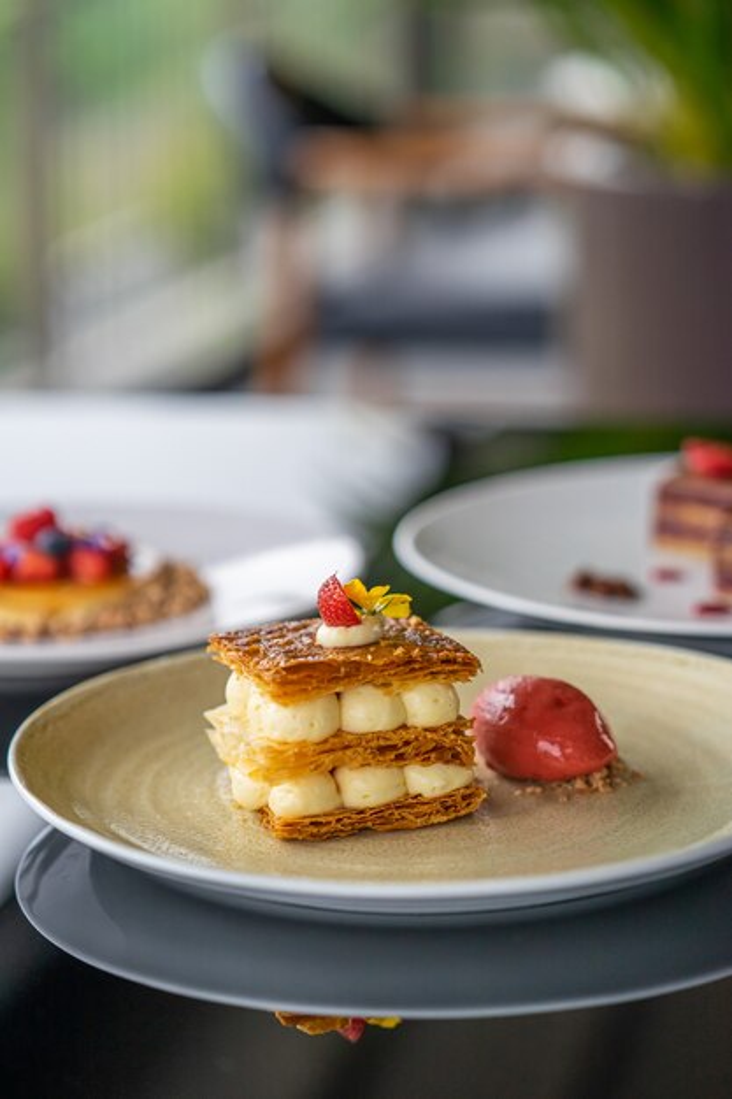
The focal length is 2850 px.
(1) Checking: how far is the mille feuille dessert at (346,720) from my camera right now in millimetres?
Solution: 943 mm.
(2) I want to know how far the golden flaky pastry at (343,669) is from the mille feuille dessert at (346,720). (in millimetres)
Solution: 22 mm.
